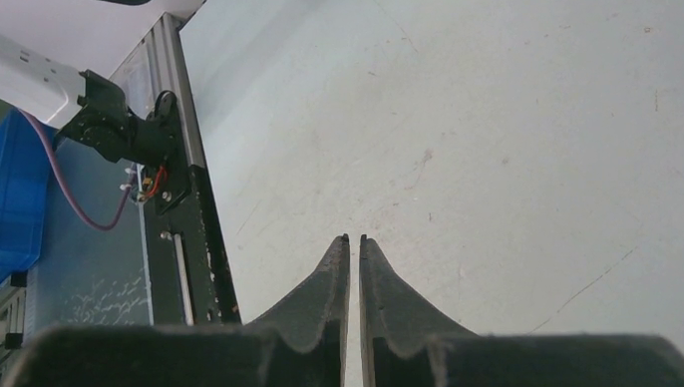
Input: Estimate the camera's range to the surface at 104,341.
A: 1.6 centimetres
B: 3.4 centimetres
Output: B
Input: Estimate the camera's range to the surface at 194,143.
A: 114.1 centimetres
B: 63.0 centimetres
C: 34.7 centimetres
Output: B
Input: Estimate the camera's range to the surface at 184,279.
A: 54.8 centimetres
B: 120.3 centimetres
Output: A
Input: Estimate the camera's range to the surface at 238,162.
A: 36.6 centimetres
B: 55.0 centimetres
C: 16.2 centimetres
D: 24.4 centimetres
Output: B
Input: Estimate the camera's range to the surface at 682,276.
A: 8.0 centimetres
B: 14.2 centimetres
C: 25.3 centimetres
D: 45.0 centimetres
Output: C
